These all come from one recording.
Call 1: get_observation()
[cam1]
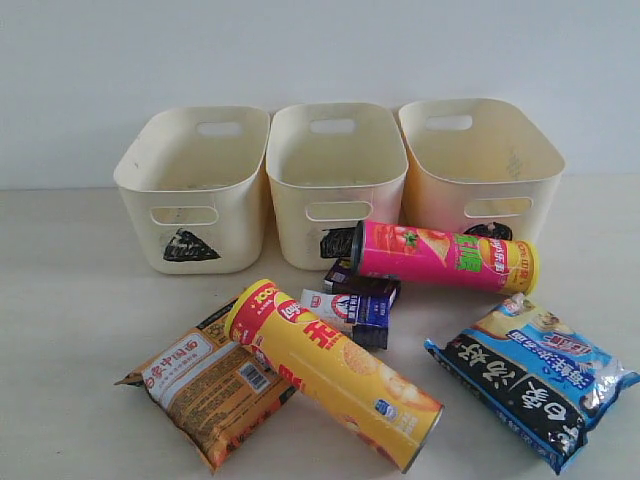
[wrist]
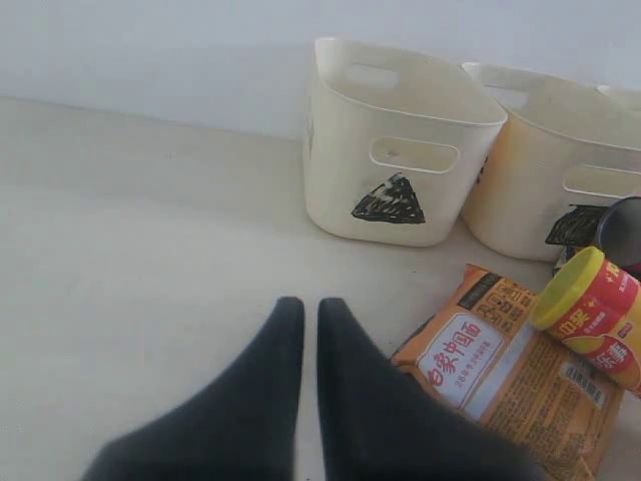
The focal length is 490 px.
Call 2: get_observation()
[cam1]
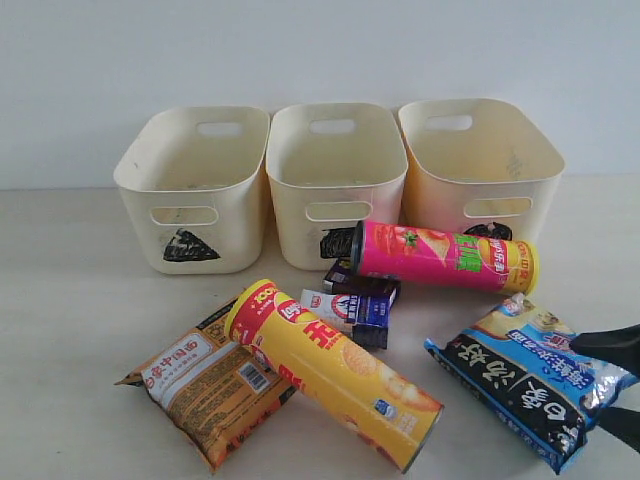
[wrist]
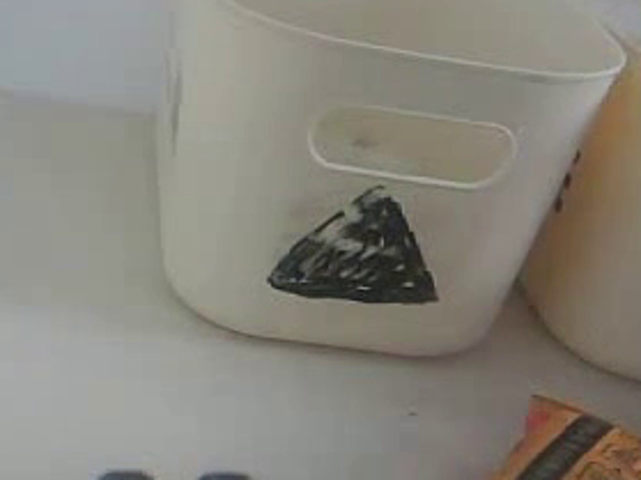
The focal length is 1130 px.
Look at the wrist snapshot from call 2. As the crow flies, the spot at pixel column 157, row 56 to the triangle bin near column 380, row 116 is 25.5 cm.
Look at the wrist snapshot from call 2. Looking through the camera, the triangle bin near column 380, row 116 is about 44.6 cm away.
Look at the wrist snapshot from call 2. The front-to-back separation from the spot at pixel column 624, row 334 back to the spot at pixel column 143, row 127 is 13.5 cm.
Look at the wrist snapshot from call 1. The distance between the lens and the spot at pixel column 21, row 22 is 59.1 cm.
